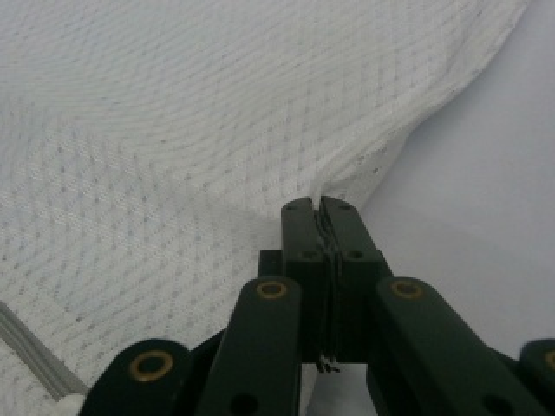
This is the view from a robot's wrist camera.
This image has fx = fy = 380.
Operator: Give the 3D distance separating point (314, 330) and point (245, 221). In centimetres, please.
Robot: ~4.6 centimetres
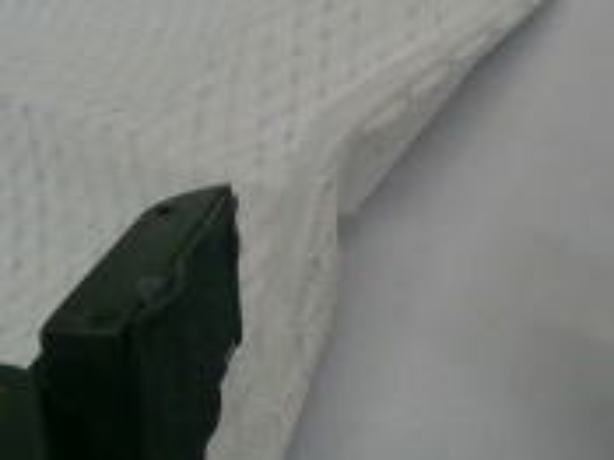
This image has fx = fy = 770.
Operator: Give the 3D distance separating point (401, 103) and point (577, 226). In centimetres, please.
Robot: ~4.6 centimetres
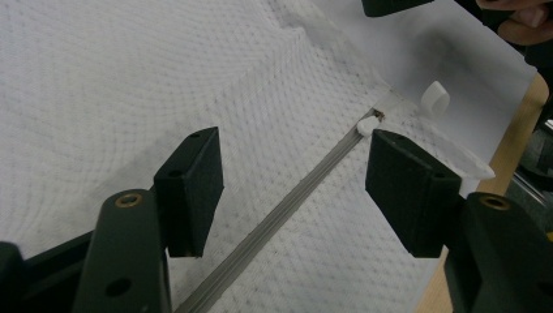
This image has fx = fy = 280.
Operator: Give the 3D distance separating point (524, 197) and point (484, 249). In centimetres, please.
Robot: ~133.3 centimetres
